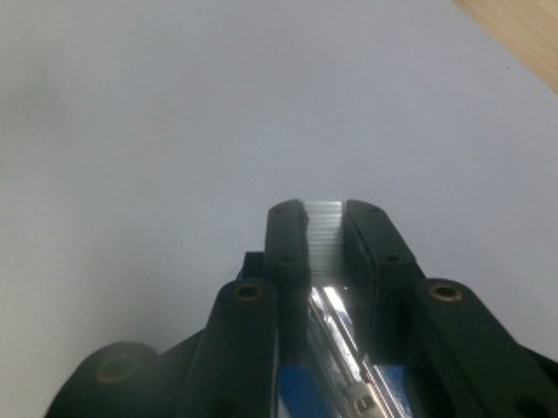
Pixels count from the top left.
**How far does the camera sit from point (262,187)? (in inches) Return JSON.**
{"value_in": 8.6}

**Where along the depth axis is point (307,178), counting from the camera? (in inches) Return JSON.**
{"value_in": 8.6}

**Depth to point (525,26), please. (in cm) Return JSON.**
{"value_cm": 28.9}

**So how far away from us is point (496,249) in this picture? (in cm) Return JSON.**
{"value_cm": 19.0}

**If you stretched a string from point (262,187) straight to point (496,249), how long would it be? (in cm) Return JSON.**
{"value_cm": 12.8}

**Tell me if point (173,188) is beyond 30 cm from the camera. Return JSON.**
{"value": false}

